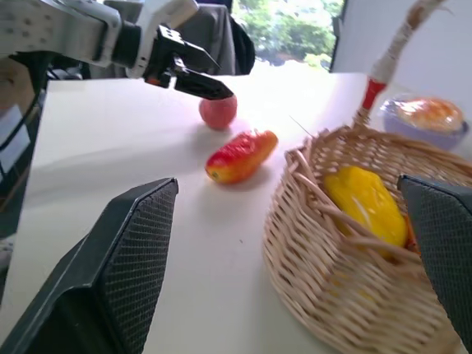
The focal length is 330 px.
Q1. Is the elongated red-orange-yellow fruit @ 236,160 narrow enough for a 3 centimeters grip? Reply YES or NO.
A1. NO

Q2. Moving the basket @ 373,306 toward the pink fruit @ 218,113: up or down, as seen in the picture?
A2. up

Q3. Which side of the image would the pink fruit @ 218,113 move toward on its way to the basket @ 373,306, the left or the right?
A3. right

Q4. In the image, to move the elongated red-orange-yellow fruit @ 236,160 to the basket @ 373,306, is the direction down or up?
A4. down

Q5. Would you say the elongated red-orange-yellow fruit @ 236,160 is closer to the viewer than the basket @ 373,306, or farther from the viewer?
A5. farther

